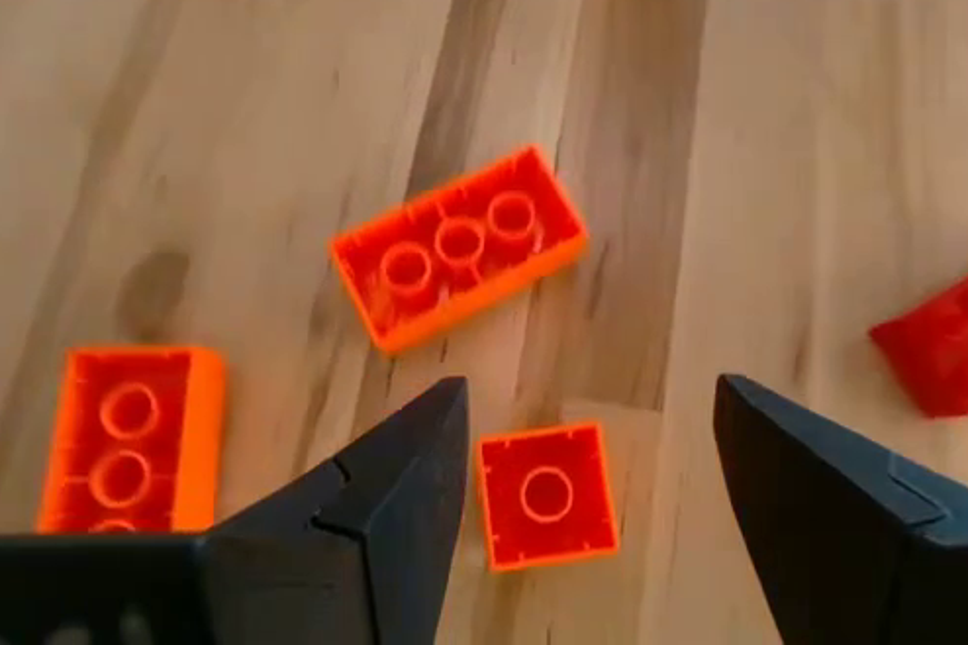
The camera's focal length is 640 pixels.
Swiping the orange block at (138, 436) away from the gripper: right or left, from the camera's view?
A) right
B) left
B
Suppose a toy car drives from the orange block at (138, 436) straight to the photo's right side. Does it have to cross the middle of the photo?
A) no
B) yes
B
